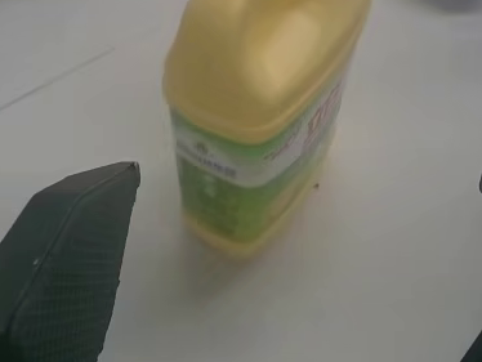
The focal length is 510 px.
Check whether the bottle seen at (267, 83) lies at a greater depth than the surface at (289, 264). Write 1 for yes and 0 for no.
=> 0
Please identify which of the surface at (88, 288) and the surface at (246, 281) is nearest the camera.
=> the surface at (88, 288)
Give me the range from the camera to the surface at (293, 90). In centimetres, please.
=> 19.4 centimeters
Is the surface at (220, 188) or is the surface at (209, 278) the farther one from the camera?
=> the surface at (209, 278)
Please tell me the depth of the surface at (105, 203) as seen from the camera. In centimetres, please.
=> 8.4 centimeters
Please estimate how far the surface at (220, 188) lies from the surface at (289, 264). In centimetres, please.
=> 9.2 centimeters
